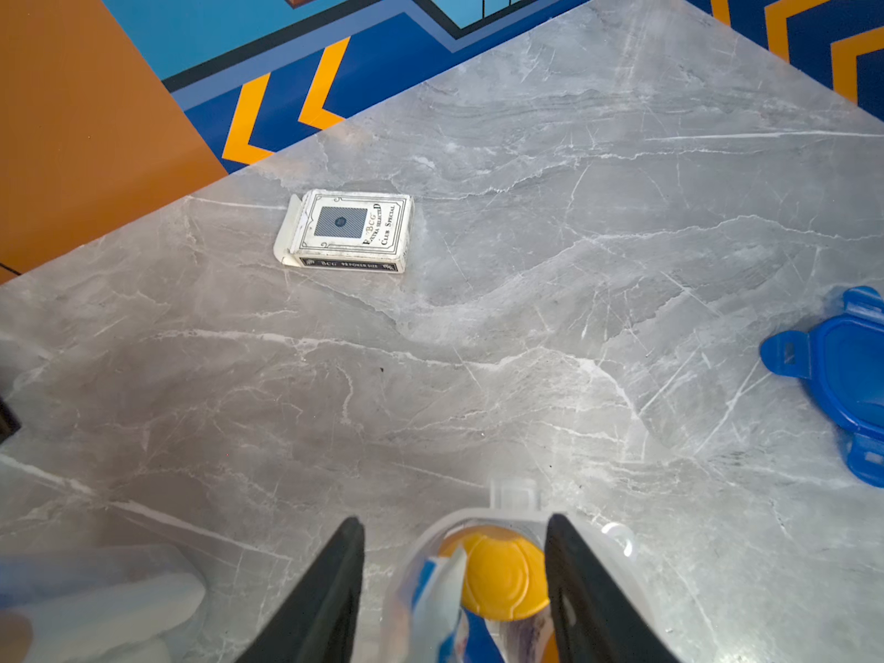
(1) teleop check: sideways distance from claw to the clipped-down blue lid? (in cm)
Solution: 28cm to the right
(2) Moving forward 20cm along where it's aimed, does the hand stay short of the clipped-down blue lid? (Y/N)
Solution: N
